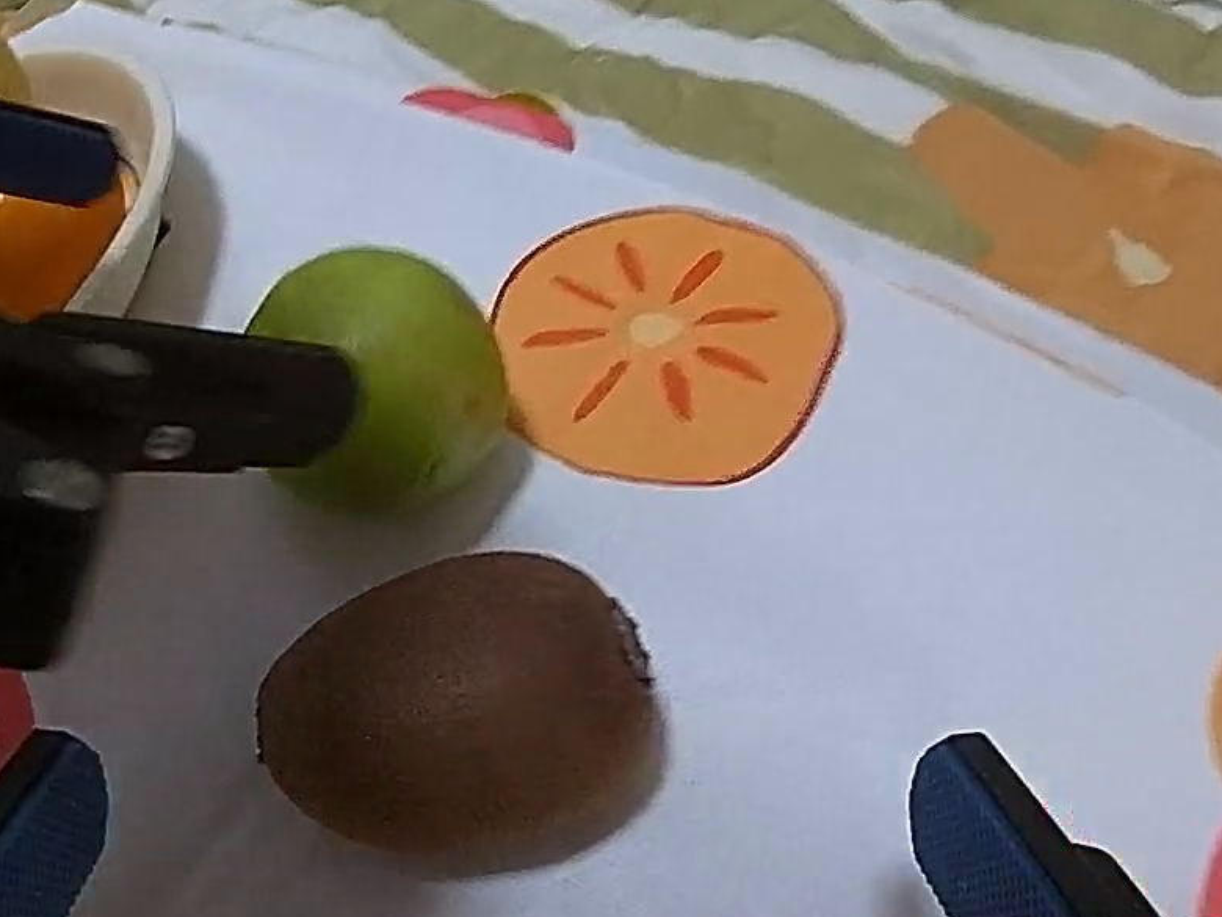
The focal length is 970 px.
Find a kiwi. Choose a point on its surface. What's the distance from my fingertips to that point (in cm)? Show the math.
Where the fingertips would meet: pixel (504, 736), depth: about 12.9 cm
Kiwi: pixel (459, 699), depth: about 14.4 cm
Ahead = object depth - fingertip depth = 14.4 - 12.9 = 1.5 cm
Right of the fingertips: about -0.7 cm
Down from the fingertips: about -0.2 cm
Straight-line distance = sqrt(ahead^2 + right^2 + down^2) = sqrt(1.5^2 + (-0.7)^2 + (-0.2)^2) = 1.7 cm
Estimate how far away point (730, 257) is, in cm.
23.2
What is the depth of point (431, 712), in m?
0.144
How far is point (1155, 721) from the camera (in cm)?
15.3
